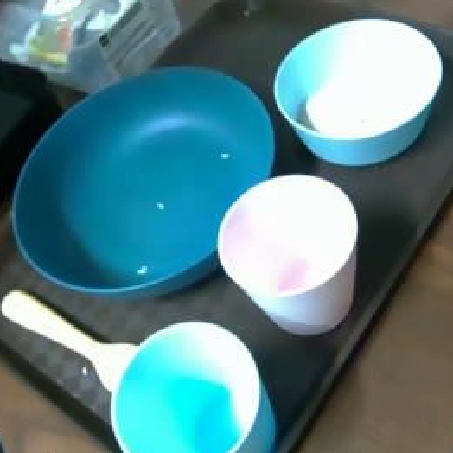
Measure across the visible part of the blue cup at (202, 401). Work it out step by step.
Actual size ≈ 7.7 cm
Opposite edges: (113, 401), (268, 401)
Apparent size = 268 - 113 = 155 px
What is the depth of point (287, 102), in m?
0.425
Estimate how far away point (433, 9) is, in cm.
49.0
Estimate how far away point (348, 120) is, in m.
0.438
